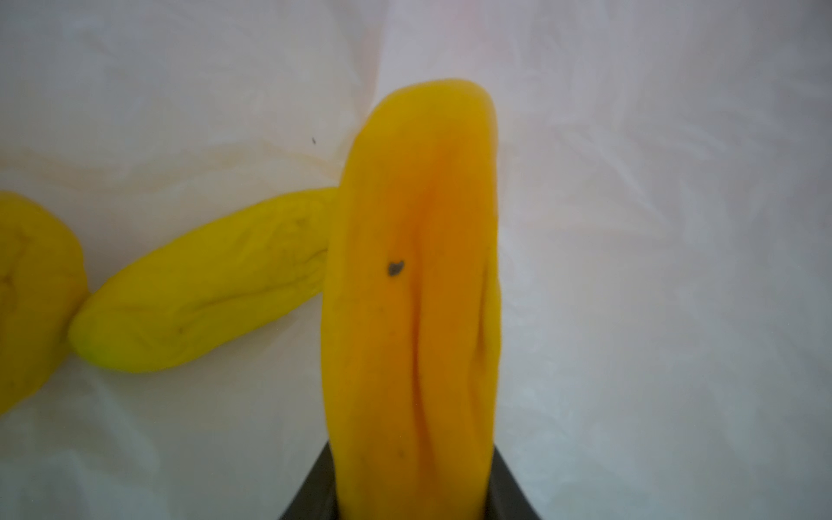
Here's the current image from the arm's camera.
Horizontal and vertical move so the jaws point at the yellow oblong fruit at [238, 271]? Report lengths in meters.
0.078 m left and 0.029 m up

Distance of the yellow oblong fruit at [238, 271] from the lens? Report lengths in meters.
0.131 m

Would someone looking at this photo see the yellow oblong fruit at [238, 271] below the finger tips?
no

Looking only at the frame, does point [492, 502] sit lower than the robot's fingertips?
yes

